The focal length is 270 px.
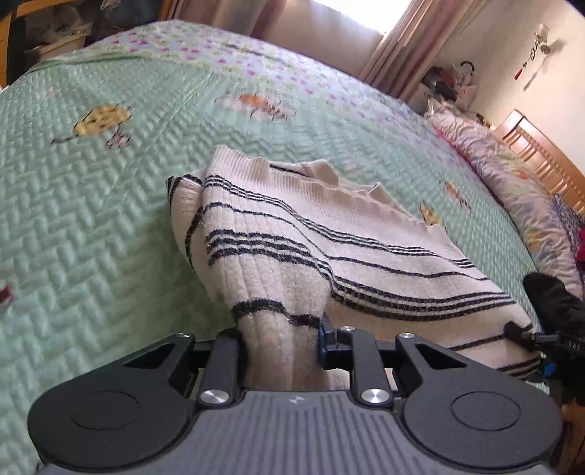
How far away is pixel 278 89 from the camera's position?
60.2cm

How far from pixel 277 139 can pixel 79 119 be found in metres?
0.31

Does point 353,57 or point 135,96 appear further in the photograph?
point 353,57

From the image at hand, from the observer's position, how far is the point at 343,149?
49.1cm

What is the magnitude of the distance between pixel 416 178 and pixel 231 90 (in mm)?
455

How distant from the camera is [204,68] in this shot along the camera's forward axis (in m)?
0.53

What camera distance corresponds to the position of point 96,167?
0.23 meters

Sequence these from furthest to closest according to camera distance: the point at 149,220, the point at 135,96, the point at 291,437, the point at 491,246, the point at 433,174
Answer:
the point at 433,174 > the point at 491,246 > the point at 135,96 > the point at 149,220 > the point at 291,437

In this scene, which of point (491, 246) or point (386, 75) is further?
point (386, 75)

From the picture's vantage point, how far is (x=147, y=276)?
19.4cm

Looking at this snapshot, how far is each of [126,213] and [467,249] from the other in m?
0.57

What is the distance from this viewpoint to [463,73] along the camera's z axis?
167.3 centimetres

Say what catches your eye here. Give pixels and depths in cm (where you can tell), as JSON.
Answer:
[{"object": "flowered pillow", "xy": [519, 190], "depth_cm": 86.7}, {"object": "green quilted bedspread", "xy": [91, 227], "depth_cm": 19.2}, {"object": "cream knitted sweater", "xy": [329, 241]}, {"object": "wooden headboard", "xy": [541, 146]}]

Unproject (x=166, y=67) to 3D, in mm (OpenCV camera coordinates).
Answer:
(-283, -406, 451)

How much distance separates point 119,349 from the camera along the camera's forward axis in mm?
152

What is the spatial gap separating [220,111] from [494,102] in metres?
2.31

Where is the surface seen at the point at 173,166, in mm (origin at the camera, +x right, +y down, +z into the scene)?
(-138, -98, 277)

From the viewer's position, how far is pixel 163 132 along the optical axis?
0.30 meters
